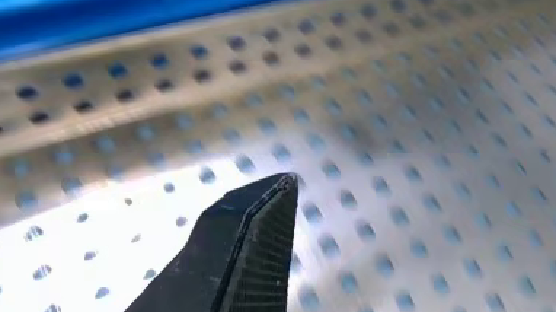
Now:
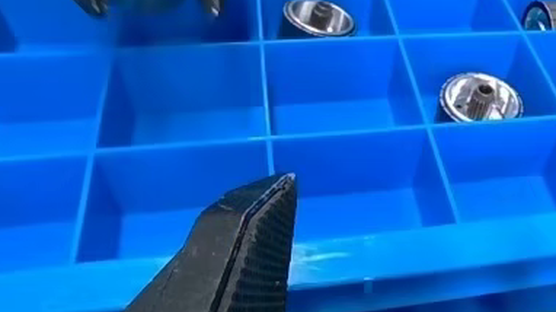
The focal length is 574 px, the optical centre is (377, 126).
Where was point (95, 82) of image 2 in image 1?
out of view
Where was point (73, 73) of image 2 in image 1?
out of view
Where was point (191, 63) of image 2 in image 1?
out of view
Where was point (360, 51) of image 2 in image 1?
out of view
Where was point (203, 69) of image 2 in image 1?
out of view
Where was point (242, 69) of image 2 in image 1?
out of view
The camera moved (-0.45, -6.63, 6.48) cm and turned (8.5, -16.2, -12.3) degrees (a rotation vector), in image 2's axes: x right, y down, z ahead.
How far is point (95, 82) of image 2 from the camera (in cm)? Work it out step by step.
In image 1: out of view, so can't triangulate
Depth by eye ≈ 21.5 cm
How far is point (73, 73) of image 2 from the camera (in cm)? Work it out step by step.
In image 1: out of view, so can't triangulate
Depth by eye ≈ 21.2 cm
